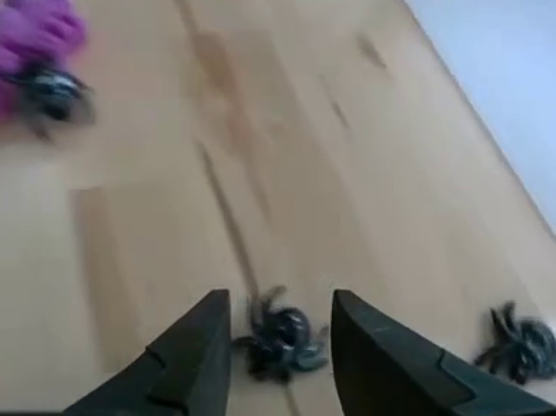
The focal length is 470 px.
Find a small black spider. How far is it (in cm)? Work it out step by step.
Pixel: (52, 91)
Opposite edges: (34, 60), (63, 121)
Size in pixels = √((63 - 34)² + (121 - 60)²) = 68 px
Actual size ≈ 2.1 cm
Distance = focal length · actual size / size in pixels = 470 · 2.1 / 68 = 14.5 cm
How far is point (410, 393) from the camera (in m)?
0.068
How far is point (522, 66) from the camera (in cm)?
20.4
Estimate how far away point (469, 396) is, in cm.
6.2
